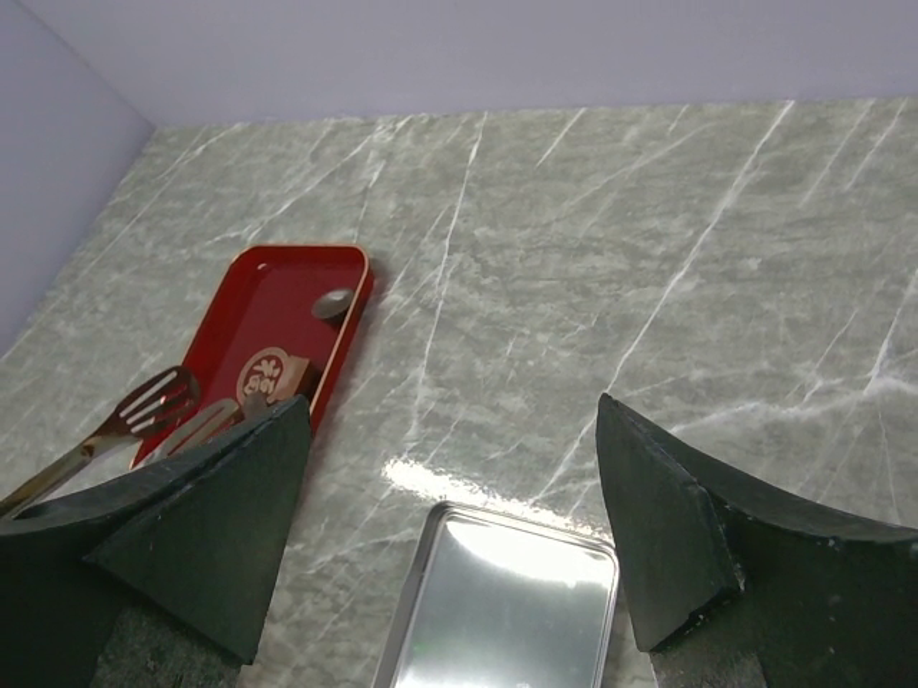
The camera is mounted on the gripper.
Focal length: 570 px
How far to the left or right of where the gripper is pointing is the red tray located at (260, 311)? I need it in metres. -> 0.186 m to the left
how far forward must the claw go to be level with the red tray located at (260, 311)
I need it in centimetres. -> Around 26.3 cm
